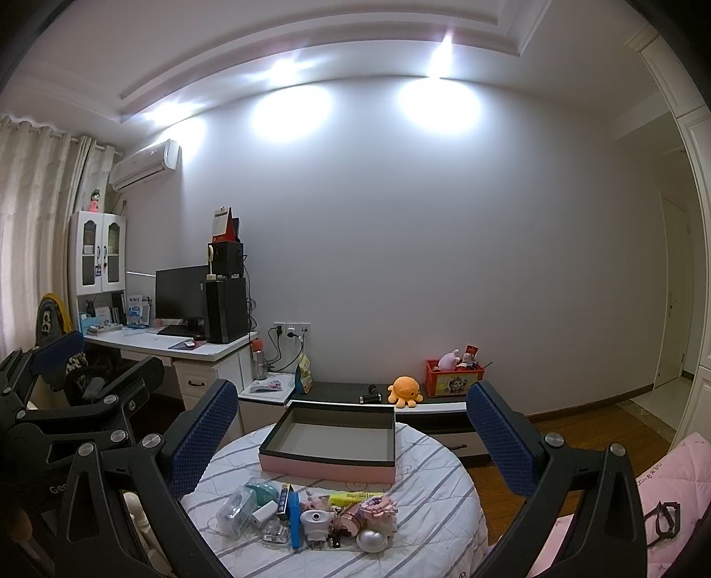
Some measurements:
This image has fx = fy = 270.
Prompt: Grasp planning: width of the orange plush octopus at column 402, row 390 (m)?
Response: 0.164 m or so.

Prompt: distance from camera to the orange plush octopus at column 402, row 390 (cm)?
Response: About 136.2 cm.

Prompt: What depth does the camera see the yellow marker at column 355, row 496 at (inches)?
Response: Approximately 15.7 in.

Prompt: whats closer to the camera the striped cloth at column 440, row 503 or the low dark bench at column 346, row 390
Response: The striped cloth is nearer.

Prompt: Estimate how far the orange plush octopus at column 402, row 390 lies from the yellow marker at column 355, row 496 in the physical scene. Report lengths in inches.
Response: That's roughly 39.6 in.

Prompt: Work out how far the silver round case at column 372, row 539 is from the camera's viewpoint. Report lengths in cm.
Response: That's 28.2 cm.

